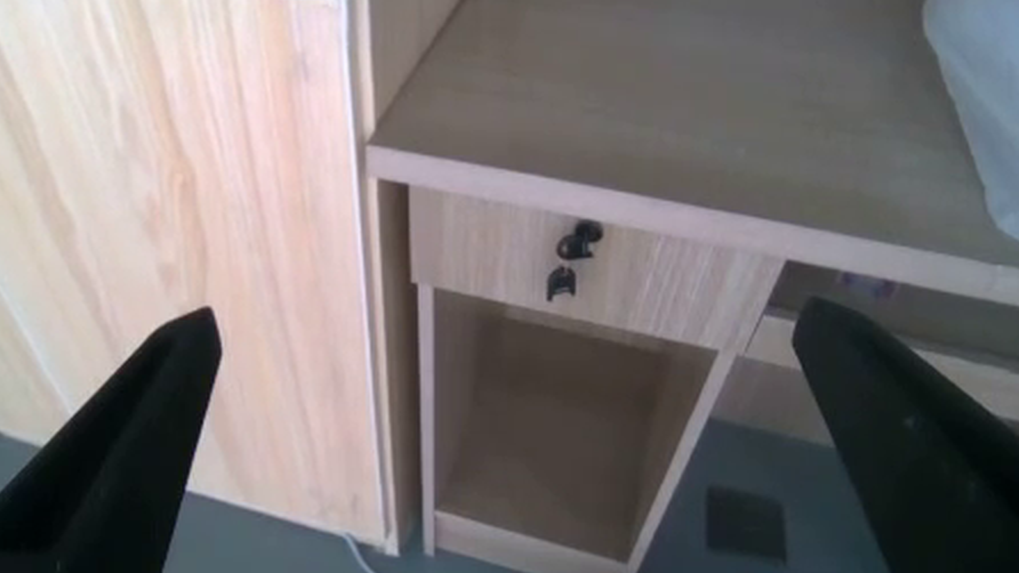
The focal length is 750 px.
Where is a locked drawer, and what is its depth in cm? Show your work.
Position in the image: (629, 279)
Edge pixels: (412, 235), (764, 307)
Apparent size = √((764 - 412)² + (307 - 235)²) = 359 px
Physical size ≈ 28.8 cm
Depth = focal length · physical size / apparent size = 750 · 28.8 / 359 = 60.2 cm
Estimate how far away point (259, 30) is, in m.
0.518
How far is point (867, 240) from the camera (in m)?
0.506
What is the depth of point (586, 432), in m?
1.096
